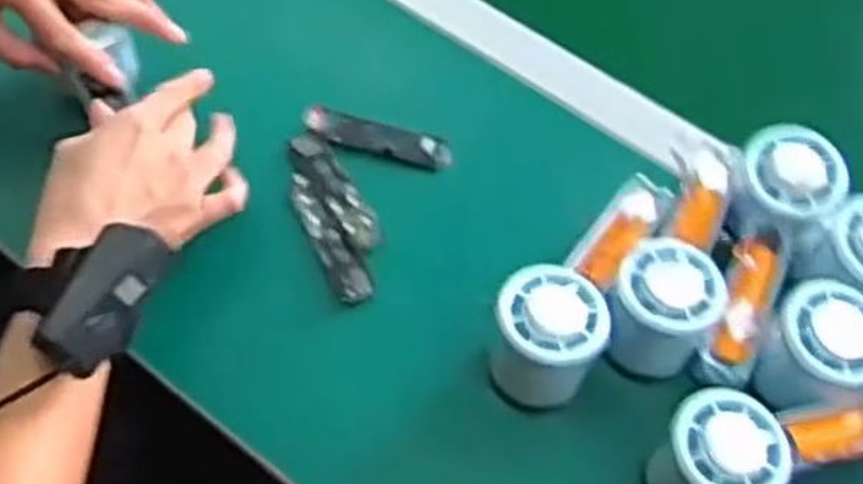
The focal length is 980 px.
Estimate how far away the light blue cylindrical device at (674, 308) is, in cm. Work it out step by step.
Endpoints: (662, 237), (662, 380)
True span ≈ 7.9 cm
Apparent span = 380 - 237 = 143 px
Depth = focal length · true span / apparent span = 980 · 7.9 / 143 = 54.1 cm
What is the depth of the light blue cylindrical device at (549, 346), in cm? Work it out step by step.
Endpoints: (547, 264), (547, 410)
True span ≈ 7.9 cm
Apparent span = 410 - 264 = 146 px
Depth = focal length · true span / apparent span = 980 · 7.9 / 146 = 53.0 cm
